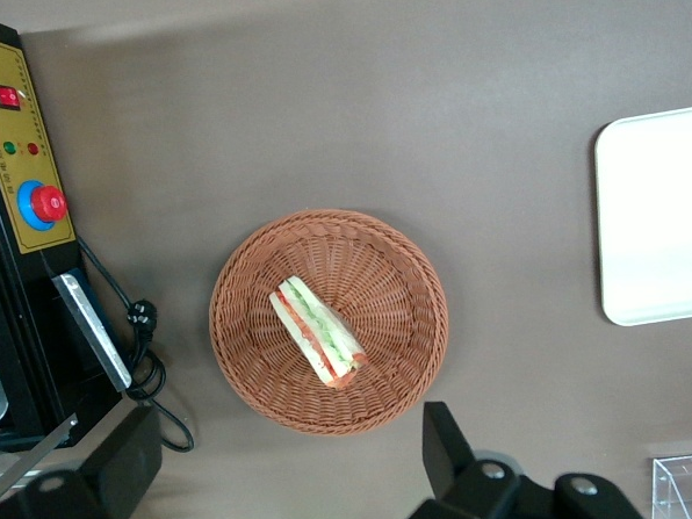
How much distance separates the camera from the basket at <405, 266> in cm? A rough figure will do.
56 cm
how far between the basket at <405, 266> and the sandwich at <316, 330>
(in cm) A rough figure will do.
14 cm
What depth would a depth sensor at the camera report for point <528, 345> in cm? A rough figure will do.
61 cm
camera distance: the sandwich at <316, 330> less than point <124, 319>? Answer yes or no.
yes
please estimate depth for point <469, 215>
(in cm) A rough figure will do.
57 cm
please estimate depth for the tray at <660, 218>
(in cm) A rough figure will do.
56 cm
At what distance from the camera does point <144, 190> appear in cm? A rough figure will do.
58 cm
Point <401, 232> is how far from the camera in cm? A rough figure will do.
53 cm
